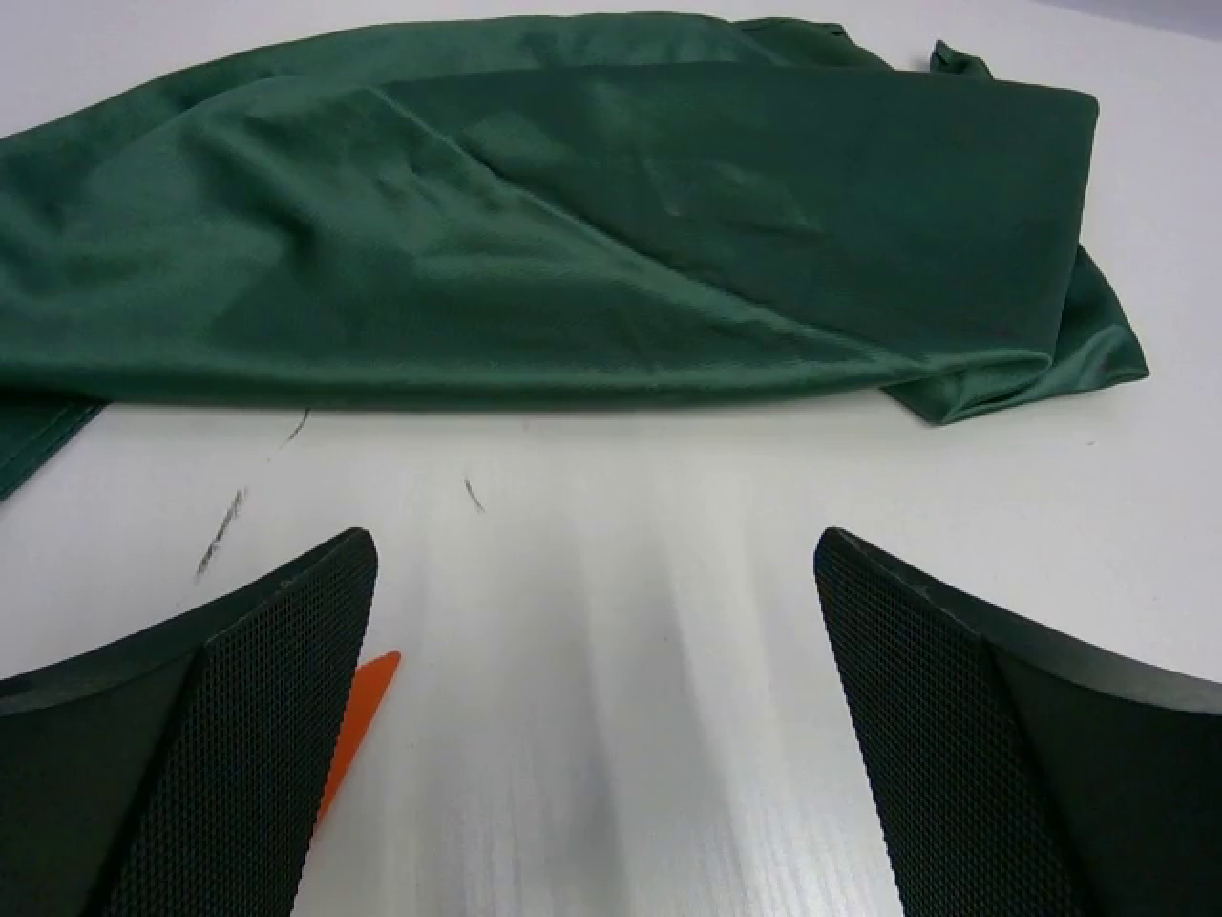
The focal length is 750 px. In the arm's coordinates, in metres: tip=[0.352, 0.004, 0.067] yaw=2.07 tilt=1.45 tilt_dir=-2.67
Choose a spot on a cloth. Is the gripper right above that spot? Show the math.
Cloth: pixel (642, 209)
Where the gripper would land: (549, 649)
Offset right in the picture ~ 0.021 m
Offset up in the picture ~ 0.142 m
Picture right, in the arm's axes = (cos(yaw), sin(yaw)) = (cos(2.07), sin(2.07)) = (-0.479, 0.878)
Picture up, in the arm's axes = (-sin(yaw), cos(yaw)) = (-0.878, -0.479)
Move = offset right * picture right + offset up * picture up = 0.021 * (-0.479, 0.878) + 0.142 * (-0.878, -0.479) = (-0.135, -0.050) m
New position = tip + move = (0.352, 0.004) + (-0.135, -0.050) = (0.217, -0.046) m
Length of the move = sqrt((-0.135)**2 + (-0.050)**2) = 0.144 m
Lined up (within 0.02 m)? 0.144 >= 0.02, so no
